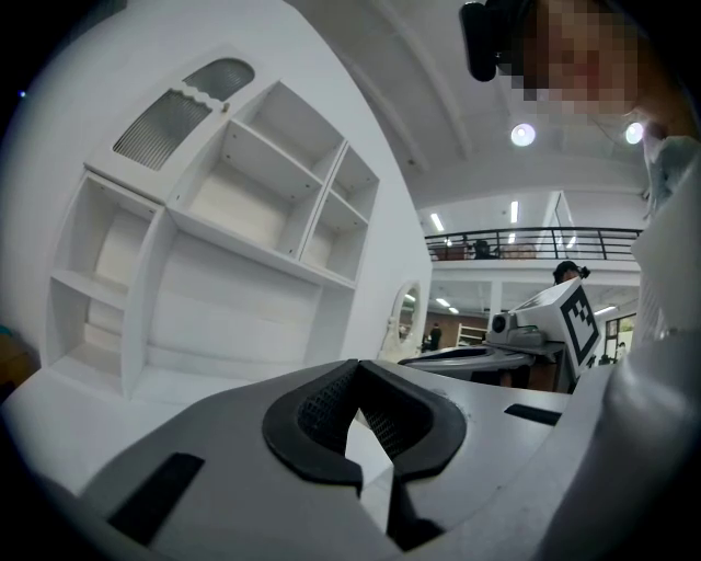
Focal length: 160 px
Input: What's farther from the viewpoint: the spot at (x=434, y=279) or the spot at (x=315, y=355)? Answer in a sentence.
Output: The spot at (x=434, y=279) is the more distant one.
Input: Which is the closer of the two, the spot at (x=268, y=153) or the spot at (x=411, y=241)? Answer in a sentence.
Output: The nearer one is the spot at (x=268, y=153).
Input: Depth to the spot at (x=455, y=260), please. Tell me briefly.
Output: Roughly 3.74 m from the viewpoint.
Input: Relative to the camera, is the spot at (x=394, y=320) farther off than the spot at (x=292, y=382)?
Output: yes
